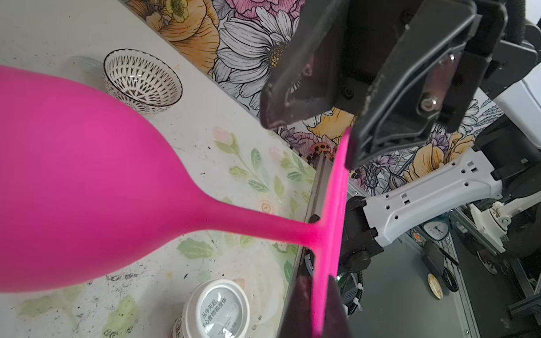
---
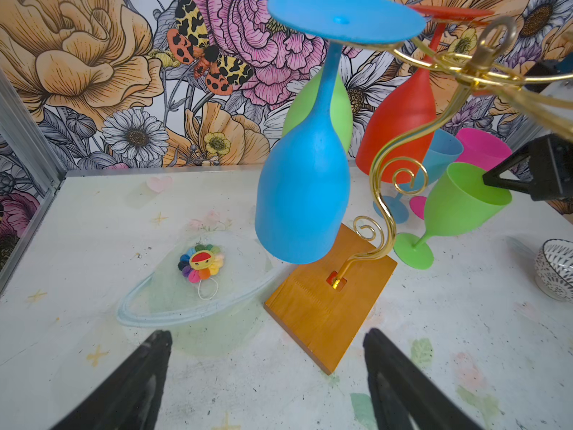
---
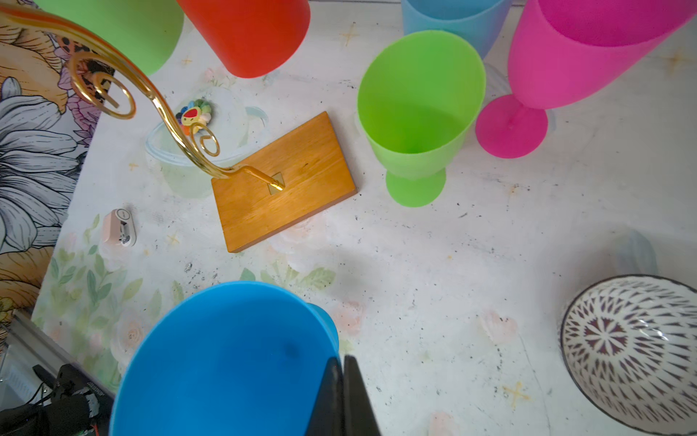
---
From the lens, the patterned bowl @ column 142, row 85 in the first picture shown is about 21.1 inches away.
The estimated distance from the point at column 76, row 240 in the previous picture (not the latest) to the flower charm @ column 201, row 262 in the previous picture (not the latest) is 8.9 inches.
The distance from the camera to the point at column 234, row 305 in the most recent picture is 4.5 inches.
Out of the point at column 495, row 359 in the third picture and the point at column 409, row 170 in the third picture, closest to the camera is the point at column 409, row 170 in the third picture.
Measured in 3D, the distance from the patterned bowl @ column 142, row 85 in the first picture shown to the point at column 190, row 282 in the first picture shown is 12.3 inches.
